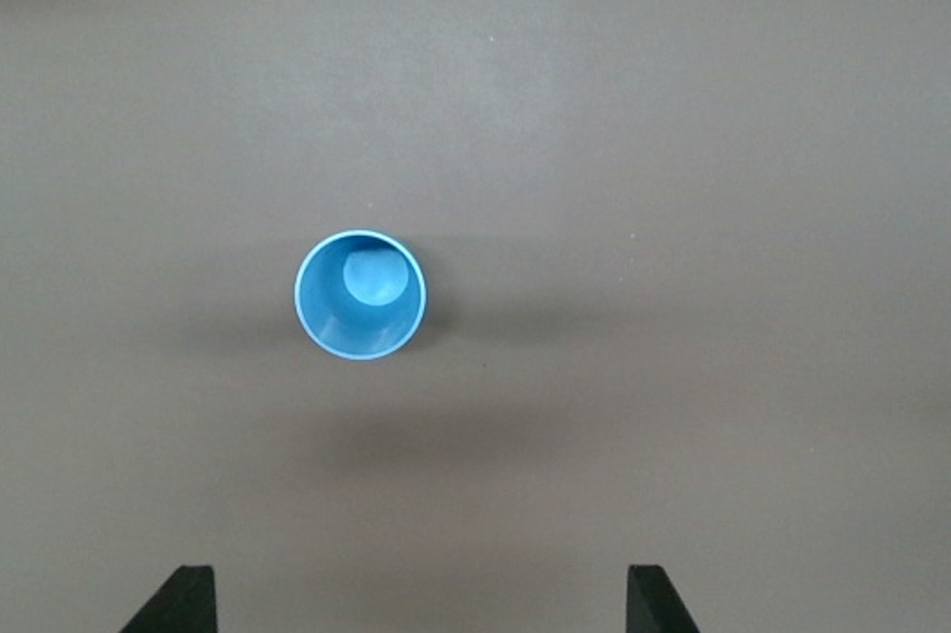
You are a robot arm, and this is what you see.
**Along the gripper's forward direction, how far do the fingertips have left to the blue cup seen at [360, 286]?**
36.1cm.

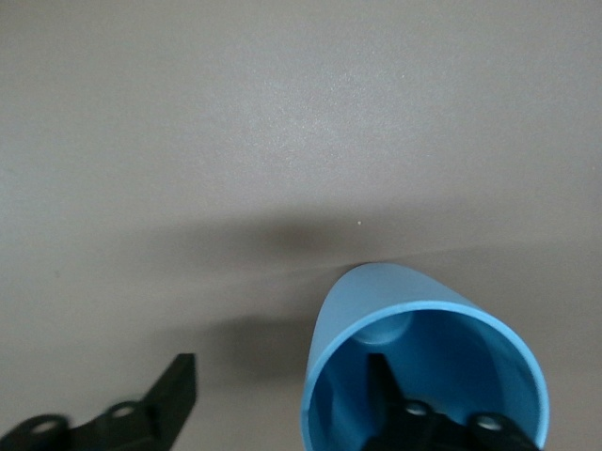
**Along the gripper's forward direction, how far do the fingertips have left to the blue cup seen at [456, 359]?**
0.8cm.

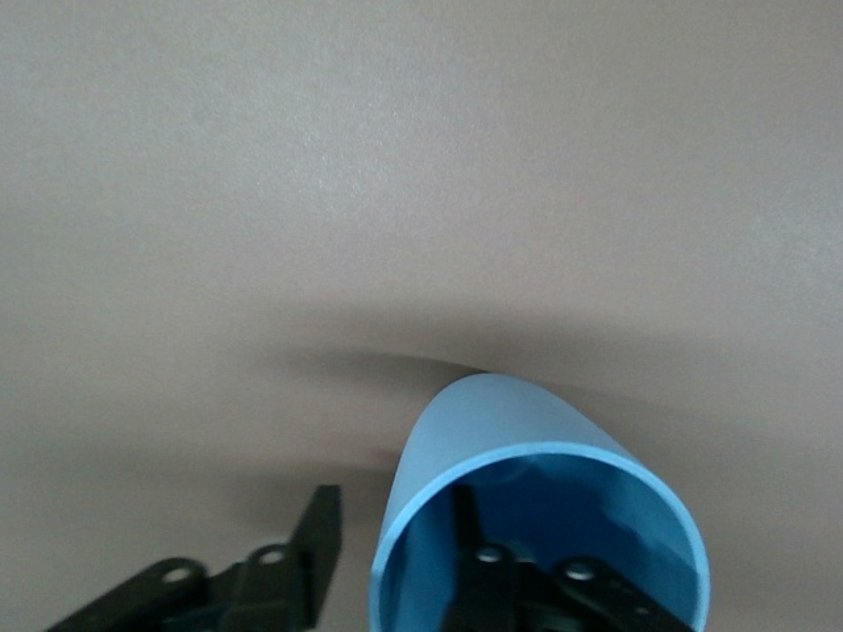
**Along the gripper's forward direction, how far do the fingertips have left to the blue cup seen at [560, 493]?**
3.2cm.

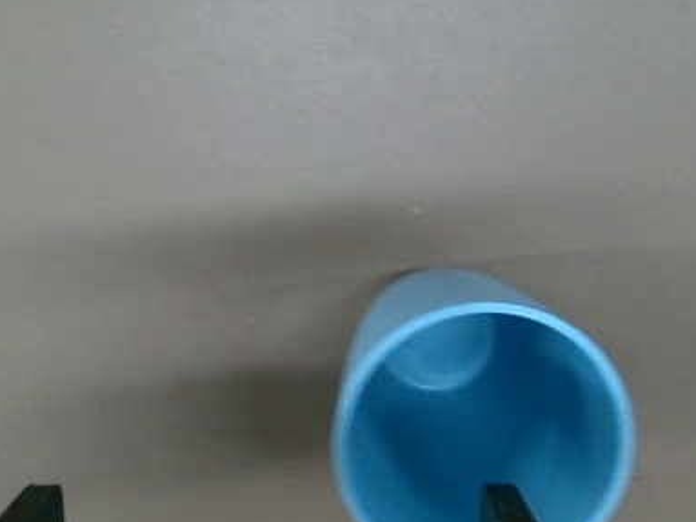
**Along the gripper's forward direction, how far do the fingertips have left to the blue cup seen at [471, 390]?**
11.9cm.

